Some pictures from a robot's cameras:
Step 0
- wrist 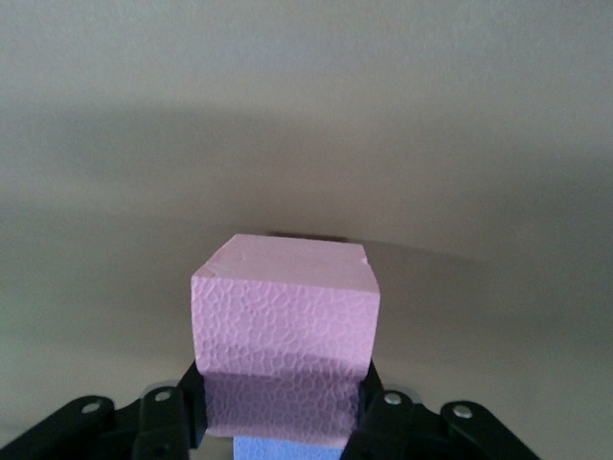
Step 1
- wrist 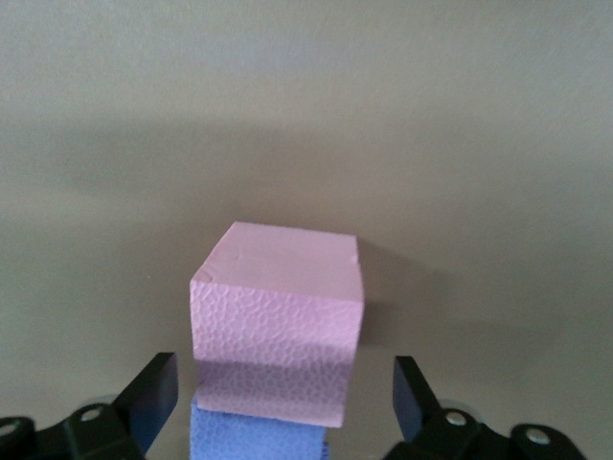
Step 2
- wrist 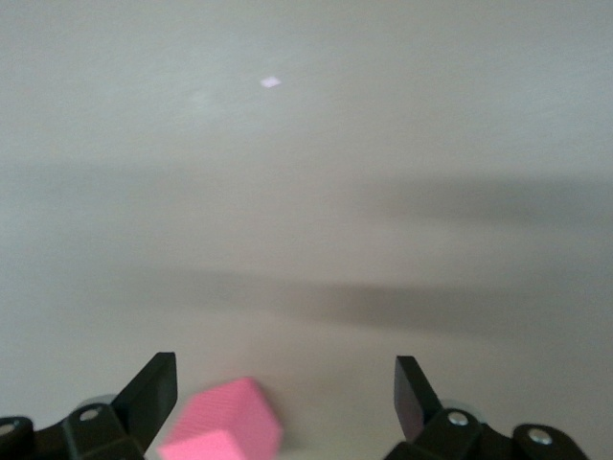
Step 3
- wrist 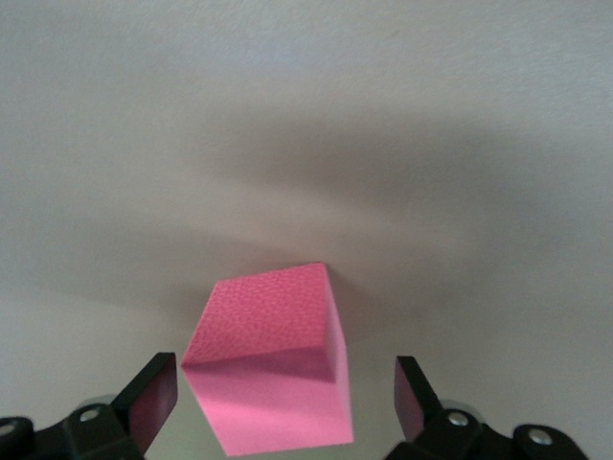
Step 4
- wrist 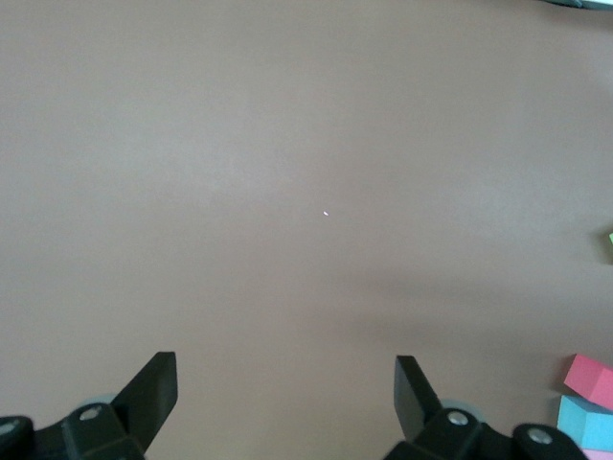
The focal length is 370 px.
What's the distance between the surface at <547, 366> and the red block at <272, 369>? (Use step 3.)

Approx. 7in

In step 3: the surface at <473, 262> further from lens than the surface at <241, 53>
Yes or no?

Yes

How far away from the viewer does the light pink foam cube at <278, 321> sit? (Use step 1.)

Approx. 5in

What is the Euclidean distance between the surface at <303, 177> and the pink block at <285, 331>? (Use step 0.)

Approx. 3in

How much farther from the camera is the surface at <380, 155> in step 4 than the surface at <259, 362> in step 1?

20in

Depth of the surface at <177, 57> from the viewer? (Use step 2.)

Approx. 10in

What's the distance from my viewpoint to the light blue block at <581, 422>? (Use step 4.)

Approx. 24in

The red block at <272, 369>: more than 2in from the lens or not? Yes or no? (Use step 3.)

Yes

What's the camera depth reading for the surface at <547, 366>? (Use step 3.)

Approx. 8in

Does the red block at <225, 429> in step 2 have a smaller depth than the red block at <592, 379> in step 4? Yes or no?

Yes

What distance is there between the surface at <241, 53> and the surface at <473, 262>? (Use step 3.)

Approx. 6in

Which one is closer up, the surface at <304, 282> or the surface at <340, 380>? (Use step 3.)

The surface at <340, 380>

